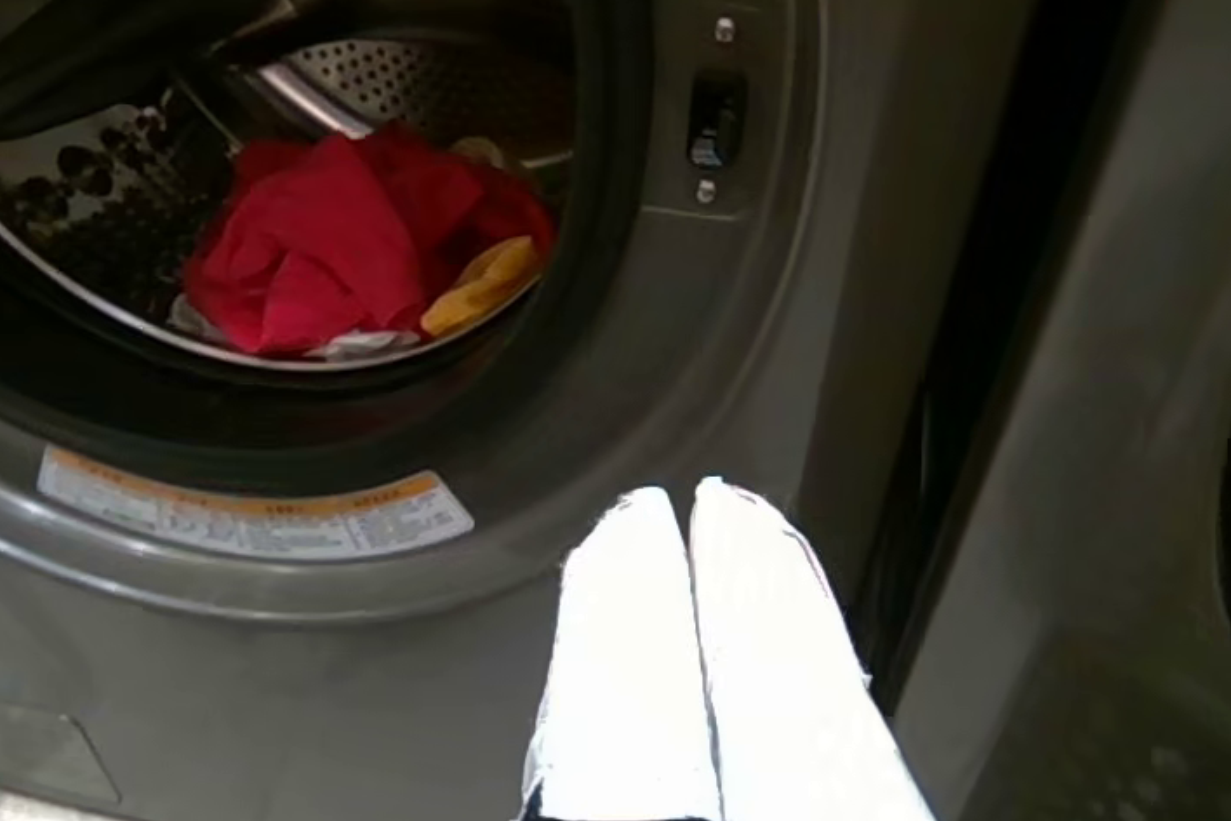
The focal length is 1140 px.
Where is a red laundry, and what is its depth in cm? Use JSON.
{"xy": [359, 218], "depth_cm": 60.0}
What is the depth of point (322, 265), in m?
0.604
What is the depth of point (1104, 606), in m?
0.458
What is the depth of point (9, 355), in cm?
57.5
